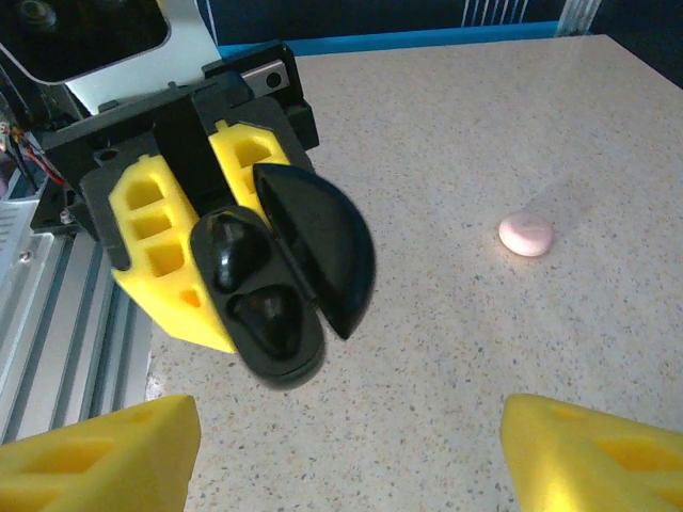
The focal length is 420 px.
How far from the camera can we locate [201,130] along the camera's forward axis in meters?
0.152

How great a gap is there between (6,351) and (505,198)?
0.467 m

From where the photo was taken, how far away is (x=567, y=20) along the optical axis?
75.6 centimetres

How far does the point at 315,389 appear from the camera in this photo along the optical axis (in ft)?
0.999

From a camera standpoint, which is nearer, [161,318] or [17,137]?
[161,318]

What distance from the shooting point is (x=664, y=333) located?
13.28 inches

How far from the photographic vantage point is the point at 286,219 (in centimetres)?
9.6

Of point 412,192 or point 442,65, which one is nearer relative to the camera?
point 412,192

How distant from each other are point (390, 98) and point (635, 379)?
1.413 ft

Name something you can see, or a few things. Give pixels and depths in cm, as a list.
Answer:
- open black charging case [286, 369]: 9.2 cm

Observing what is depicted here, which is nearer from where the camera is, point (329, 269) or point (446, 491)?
point (329, 269)

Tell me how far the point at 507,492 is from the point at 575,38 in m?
0.741

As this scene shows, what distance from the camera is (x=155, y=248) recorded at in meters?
0.119

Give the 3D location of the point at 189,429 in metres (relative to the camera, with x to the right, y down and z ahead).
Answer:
(-0.033, 0.036, 0.089)

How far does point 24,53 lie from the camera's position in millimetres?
109

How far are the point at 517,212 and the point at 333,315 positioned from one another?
356 millimetres

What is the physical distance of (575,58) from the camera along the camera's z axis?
653 millimetres

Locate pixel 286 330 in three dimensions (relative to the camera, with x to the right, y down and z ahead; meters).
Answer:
(-0.012, 0.015, 0.090)
